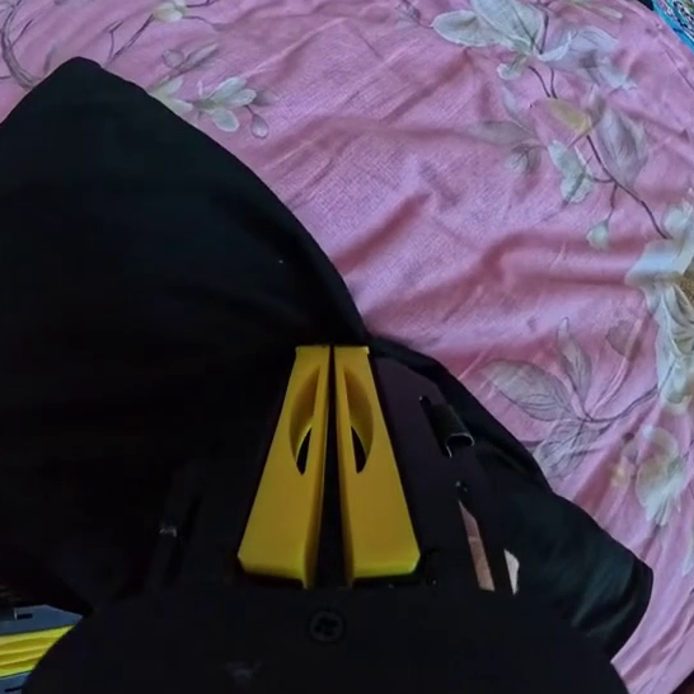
What is the depth value of point column 548, row 150? In cm, please. 18.8 cm
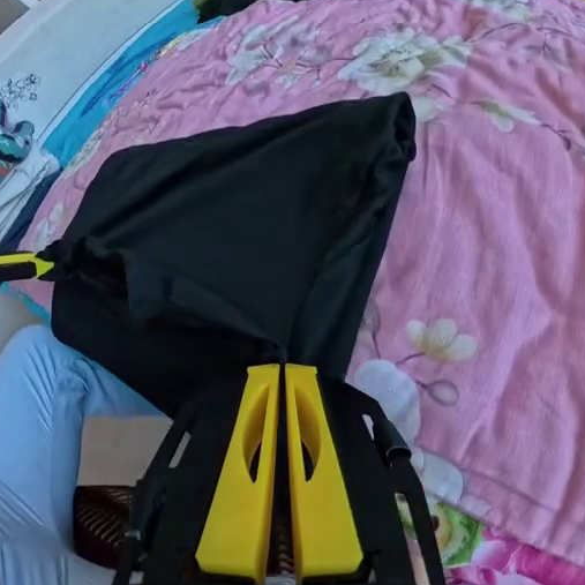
What is the depth value of point column 538, row 411? In cm, please. 14.9 cm
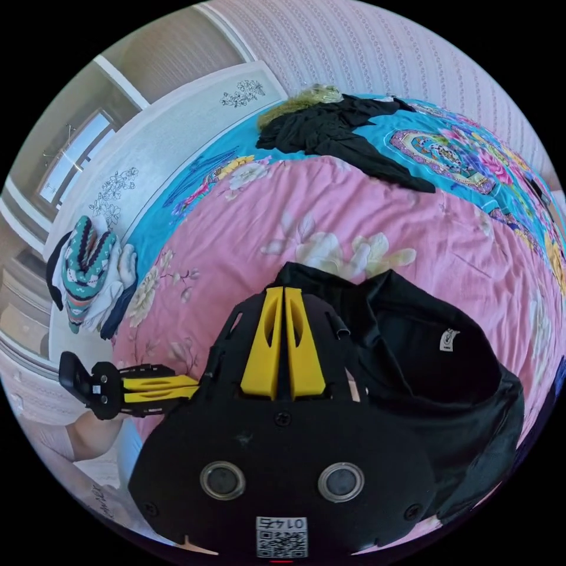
What is the depth value of point column 356, row 334? In cm, please. 15.1 cm
